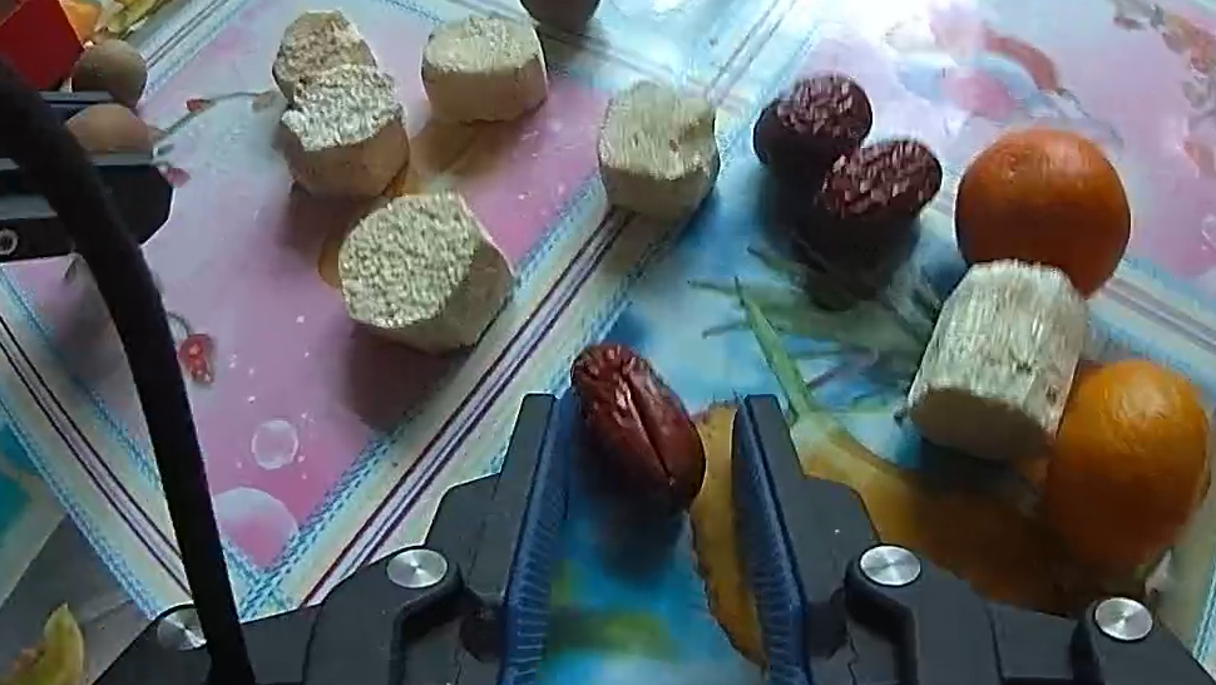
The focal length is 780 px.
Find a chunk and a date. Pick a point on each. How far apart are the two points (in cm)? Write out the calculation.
Chunk: pixel (424, 277), depth ≈ 12.9 cm
Date: pixel (639, 424), depth ≈ 11.7 cm
Offset across the image ≈ 4.3 cm
Depth offset = 12.9 - 11.7 = 1.2 cm
Total distance = √(offset across the image² + depth offset²) = √(4.3² + 1.2²) = 4.5 cm
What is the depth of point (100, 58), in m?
0.17
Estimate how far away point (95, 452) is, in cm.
12.5
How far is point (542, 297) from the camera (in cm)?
14.6
